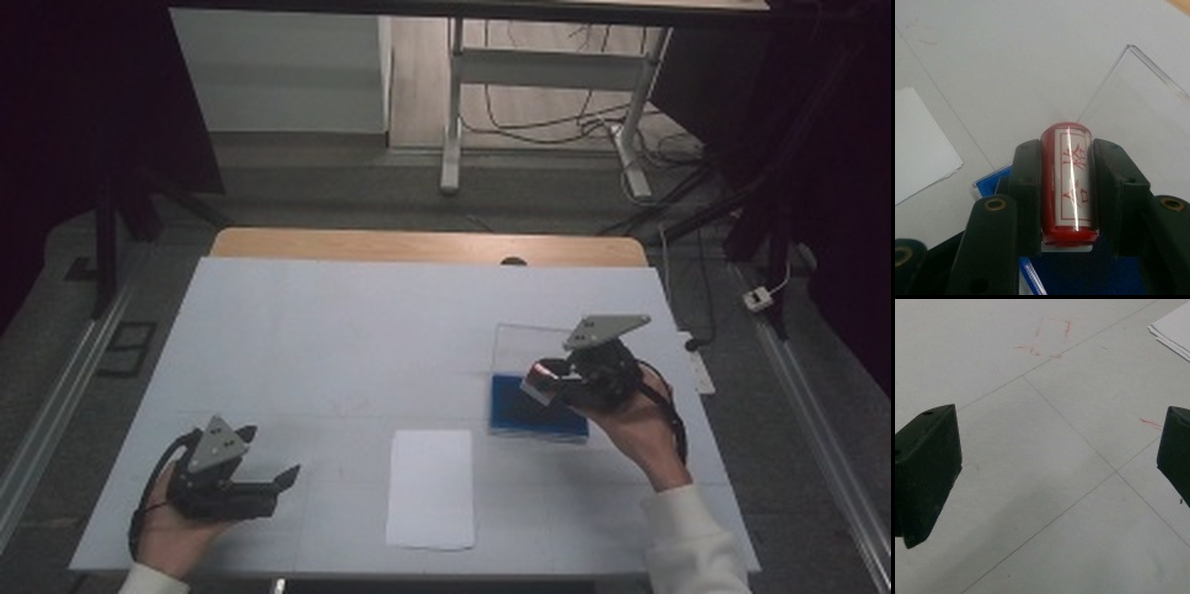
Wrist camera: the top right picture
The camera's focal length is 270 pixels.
Query: I want the one farther from the camera, point (1145, 250) or the blue box near (988, 182).
Result: blue box near (988, 182)
Query: Relative to the camera, is the red cylindrical stamp near (1067, 185) nearer than point (1041, 114)? True or false?
Result: True.
Query: Checking: how far is point (1098, 88) from my camera right now? Measure in centimeters. Number only.
Result: 26.2
